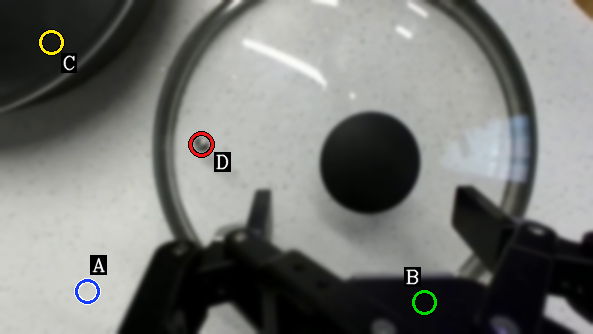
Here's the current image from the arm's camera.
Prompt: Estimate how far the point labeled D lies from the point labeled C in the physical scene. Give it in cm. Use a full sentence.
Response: Measured in 3D, the distance from the point labeled C to the point labeled D is 12.4 cm.

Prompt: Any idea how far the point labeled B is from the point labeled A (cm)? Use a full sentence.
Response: The distance separating the point labeled B and the point labeled A is roughly 26.4 cm.

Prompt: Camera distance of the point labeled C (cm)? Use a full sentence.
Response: In this image, the depth of the point labeled C is roughly 23.1 cm.

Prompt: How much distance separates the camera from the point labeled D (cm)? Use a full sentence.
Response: The z-distance from the camera to the point labeled D is 23.1 cm.

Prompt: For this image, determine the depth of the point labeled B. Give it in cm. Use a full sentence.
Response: The point labeled B is at a depth of 8.4 cm.

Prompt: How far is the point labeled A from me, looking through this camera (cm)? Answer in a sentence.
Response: The distance between the camera and the point labeled A comes out to 25.5 cm.

